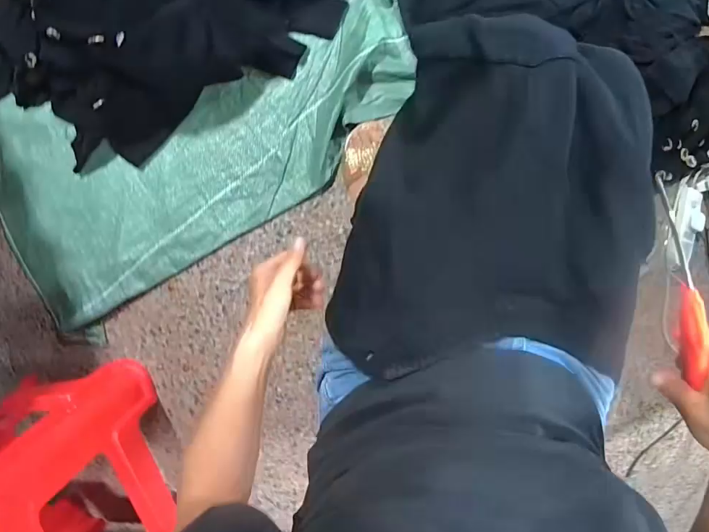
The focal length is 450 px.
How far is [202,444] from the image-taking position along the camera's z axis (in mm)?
385

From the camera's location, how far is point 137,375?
791 millimetres

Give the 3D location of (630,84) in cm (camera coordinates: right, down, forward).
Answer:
(28.0, -17.8, 36.0)

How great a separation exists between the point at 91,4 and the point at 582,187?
0.669 meters

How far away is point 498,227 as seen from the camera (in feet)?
1.225

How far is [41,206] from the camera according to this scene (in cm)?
78.7

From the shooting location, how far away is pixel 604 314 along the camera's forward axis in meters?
0.417

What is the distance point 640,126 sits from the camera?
36.9cm

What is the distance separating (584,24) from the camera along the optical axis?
0.659 meters

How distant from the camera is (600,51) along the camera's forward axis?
1.178ft

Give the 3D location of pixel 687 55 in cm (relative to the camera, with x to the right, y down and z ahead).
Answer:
(64.6, -39.0, 60.9)

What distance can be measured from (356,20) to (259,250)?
1.493ft

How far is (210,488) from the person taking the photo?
0.364 m

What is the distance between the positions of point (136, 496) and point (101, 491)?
307 mm

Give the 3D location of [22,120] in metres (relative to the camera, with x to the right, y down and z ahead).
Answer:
(-0.748, -0.296, 0.750)

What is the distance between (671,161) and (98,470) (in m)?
1.389
